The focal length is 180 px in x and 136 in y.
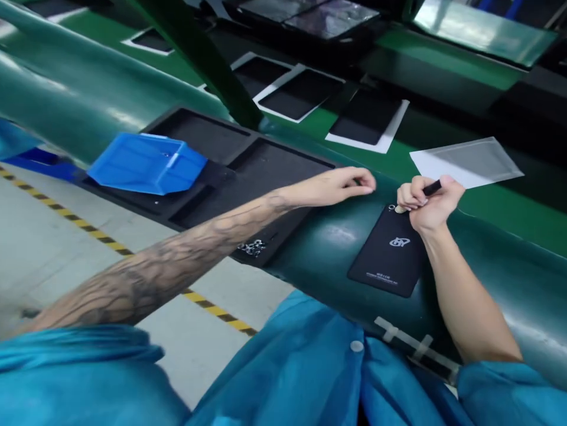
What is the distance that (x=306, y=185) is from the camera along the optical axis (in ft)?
0.84

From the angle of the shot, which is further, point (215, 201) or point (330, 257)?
point (215, 201)

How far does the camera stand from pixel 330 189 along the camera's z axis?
0.26 metres

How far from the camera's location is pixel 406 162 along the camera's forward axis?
348 mm

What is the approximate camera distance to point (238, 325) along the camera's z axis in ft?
3.69

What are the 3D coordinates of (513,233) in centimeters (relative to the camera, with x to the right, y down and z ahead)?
(43.0, 5.6, 22.1)

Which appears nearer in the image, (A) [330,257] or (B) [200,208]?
(A) [330,257]

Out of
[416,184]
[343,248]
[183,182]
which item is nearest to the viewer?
[416,184]

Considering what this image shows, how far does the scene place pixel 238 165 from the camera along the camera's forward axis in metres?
0.47

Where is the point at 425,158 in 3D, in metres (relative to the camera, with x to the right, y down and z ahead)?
(0.303, -0.169, 0.335)

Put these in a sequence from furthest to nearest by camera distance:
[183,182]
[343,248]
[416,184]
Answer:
[183,182]
[343,248]
[416,184]

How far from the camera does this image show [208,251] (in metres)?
0.26

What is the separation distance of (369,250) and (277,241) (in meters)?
0.17

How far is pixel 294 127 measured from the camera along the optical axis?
1.552 feet

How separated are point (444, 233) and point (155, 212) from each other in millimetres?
518

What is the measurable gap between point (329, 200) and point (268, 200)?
0.08m

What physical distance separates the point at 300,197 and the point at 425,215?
0.583 ft

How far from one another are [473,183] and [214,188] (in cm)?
55.5

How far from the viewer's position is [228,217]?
0.841ft

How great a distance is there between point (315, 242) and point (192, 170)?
0.31m

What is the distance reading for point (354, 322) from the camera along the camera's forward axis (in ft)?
1.02

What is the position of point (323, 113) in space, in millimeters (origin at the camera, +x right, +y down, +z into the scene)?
(92, -333, 467)
